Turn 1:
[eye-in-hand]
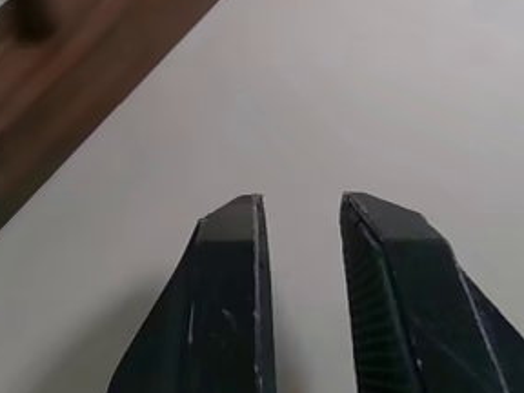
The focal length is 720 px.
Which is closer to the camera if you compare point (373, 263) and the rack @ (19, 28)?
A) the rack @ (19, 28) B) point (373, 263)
B
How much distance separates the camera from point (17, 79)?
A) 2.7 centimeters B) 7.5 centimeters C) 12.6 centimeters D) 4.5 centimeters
C
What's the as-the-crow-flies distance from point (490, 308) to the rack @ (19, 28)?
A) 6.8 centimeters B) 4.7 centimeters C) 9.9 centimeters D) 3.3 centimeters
C
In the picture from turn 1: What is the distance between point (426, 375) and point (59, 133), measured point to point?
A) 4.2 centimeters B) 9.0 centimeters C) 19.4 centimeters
B
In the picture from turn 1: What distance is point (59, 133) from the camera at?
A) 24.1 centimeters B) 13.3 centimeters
B
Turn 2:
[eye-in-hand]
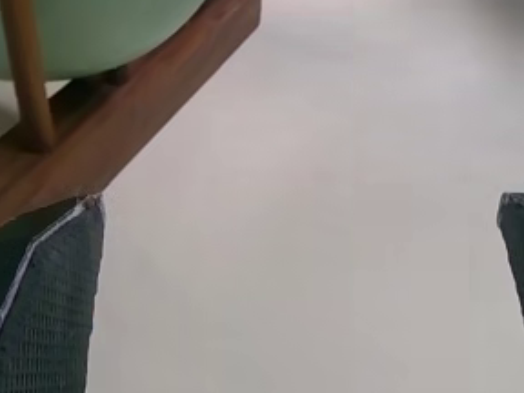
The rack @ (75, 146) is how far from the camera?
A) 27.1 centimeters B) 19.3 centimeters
B
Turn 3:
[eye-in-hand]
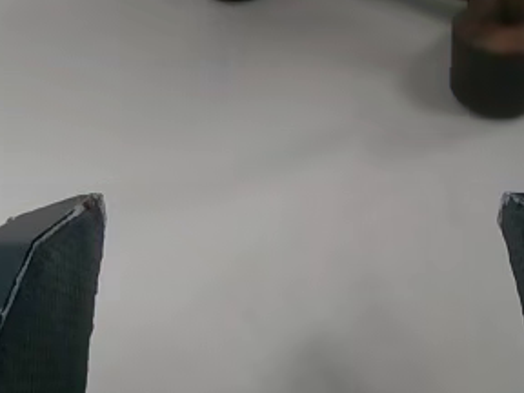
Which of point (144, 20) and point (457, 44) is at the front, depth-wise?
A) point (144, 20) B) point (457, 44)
B
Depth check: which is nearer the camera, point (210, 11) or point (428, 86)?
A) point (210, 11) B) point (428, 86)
B
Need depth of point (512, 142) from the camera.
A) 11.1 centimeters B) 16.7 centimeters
B
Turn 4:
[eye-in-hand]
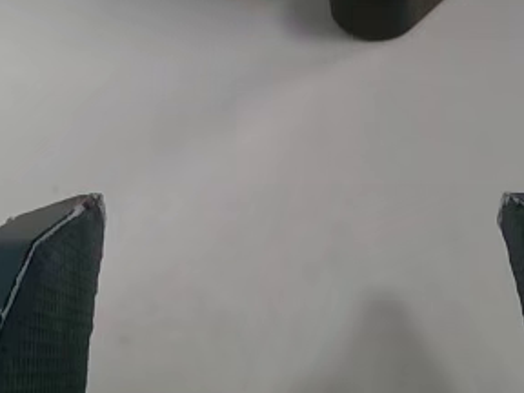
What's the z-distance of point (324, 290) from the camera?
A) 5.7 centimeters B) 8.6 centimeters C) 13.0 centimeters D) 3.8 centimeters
C
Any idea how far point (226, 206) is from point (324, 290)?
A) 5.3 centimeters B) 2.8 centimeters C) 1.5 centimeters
B
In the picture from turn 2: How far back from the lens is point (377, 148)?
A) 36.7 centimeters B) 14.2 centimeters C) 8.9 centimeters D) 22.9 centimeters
D
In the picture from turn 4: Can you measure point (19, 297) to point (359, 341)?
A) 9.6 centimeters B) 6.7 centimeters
B
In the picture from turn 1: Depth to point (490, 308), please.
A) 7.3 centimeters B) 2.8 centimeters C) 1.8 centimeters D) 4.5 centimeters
A
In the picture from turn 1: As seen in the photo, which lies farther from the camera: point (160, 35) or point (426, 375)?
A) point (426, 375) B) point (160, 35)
B
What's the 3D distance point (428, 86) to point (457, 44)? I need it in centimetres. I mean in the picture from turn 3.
1.9 centimeters
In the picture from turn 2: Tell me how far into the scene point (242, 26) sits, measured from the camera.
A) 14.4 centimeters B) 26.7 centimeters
B
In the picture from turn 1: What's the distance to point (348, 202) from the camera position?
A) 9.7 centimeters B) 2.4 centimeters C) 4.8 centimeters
A
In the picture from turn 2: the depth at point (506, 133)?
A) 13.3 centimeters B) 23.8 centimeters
B
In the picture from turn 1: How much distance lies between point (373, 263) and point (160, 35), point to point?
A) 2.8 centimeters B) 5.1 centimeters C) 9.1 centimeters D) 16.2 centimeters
C
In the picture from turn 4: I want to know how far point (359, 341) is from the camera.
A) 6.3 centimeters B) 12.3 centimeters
B
